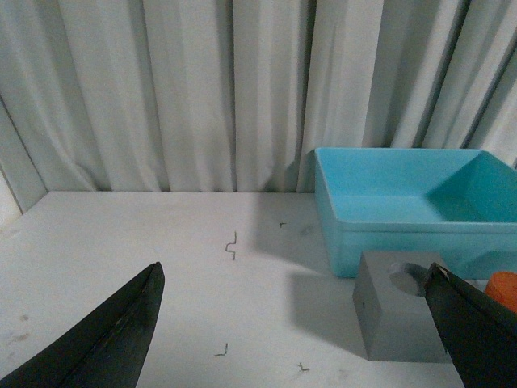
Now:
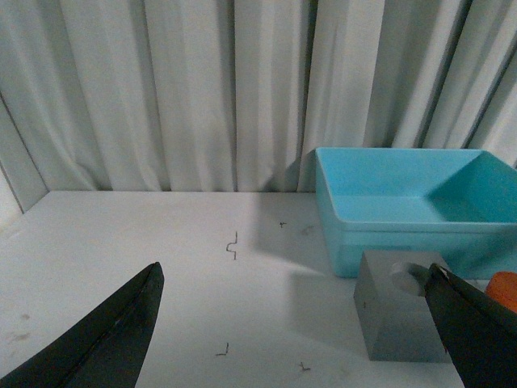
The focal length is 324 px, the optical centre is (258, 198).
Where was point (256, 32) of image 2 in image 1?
[254, 32]
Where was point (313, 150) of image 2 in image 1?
[312, 150]
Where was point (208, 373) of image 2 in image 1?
[207, 373]
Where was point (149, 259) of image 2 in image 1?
[149, 259]
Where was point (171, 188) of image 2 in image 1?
[170, 189]
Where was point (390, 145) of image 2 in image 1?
[389, 145]
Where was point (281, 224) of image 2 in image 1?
[280, 224]
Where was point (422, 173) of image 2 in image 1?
[422, 173]
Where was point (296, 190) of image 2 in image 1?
[295, 190]
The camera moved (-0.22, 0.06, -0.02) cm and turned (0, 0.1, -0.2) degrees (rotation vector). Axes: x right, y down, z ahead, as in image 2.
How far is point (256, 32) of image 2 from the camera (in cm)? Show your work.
Match in image 1: (254, 32)
Lens distortion: small
Corrected for the turn = (254, 32) rotated by (0, -0.1, 0.2) degrees = (254, 32)
Disparity in x = 254 - 256 = -2 px, too small to triangulate
Depth: about 47.2 cm
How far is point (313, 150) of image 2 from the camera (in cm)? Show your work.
Match in image 1: (312, 150)
Lens distortion: small
Corrected for the turn = (312, 150) rotated by (0, -0.1, 0.2) degrees = (312, 150)
Disparity in x = 312 - 313 = -1 px, too small to triangulate
Depth: about 59.3 cm
